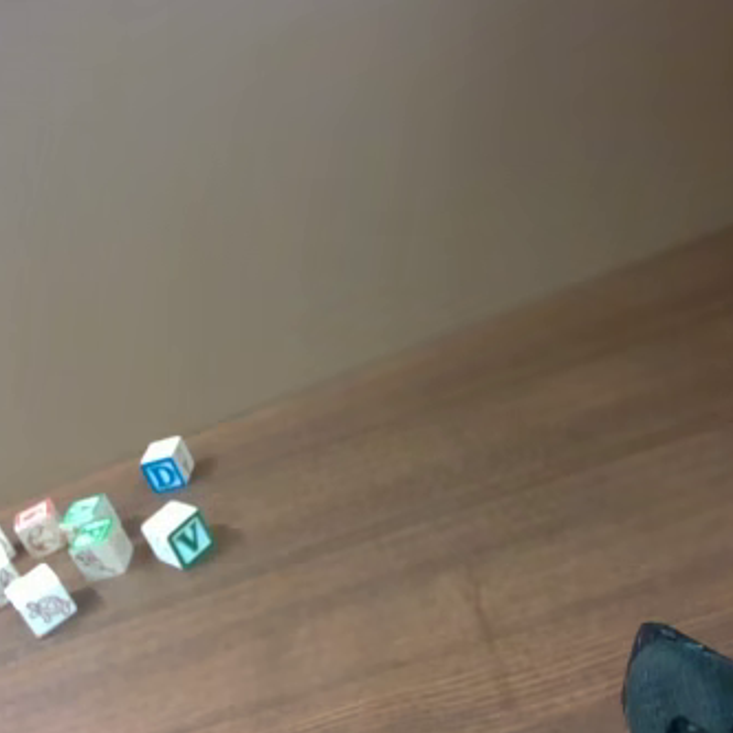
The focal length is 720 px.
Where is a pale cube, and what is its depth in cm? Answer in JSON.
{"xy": [36, 593], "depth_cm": 44.7}
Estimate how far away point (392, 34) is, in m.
0.520
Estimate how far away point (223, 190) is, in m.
0.557
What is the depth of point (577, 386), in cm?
47.0
